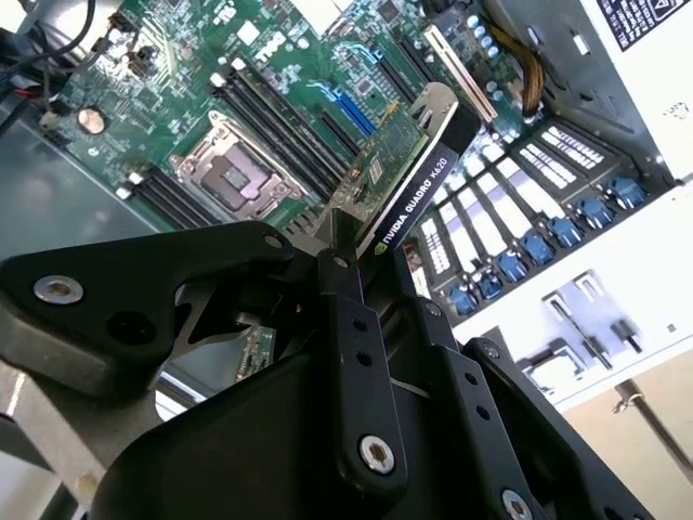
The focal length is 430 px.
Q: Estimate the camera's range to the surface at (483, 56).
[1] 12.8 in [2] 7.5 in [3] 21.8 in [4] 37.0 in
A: [1] 12.8 in
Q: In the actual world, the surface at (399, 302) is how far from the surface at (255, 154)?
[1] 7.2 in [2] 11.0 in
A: [2] 11.0 in
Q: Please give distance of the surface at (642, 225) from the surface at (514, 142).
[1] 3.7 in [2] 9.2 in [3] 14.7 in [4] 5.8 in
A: [4] 5.8 in
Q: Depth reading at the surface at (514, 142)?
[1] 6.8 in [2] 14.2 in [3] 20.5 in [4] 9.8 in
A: [2] 14.2 in
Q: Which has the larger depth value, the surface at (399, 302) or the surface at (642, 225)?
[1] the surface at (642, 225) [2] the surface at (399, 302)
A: [1] the surface at (642, 225)
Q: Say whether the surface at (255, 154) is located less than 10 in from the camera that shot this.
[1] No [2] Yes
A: [1] No
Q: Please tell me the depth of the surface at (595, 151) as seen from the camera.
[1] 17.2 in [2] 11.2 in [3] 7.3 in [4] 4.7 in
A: [2] 11.2 in
